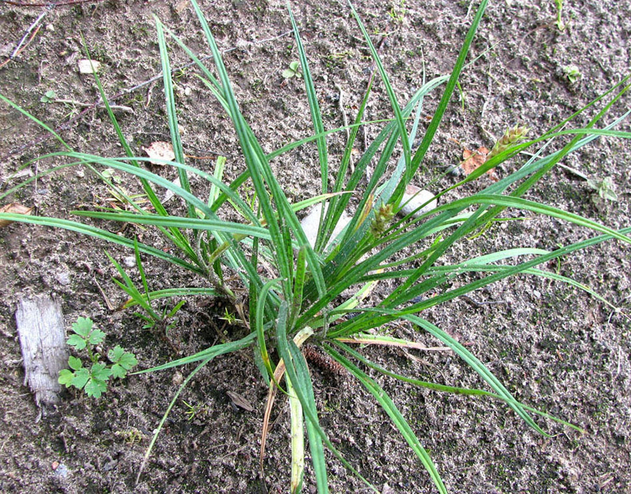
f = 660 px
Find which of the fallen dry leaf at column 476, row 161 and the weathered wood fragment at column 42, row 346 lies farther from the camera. The fallen dry leaf, by depth.
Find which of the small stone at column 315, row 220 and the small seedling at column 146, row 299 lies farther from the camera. The small stone, by depth.
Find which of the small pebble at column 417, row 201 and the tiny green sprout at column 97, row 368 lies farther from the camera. The small pebble, by depth.
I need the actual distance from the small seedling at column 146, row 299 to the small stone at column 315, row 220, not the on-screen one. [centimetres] That's roughly 12.7 centimetres.
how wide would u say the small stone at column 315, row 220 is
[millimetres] roughly 30 millimetres
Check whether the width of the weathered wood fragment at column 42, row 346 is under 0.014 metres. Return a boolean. False
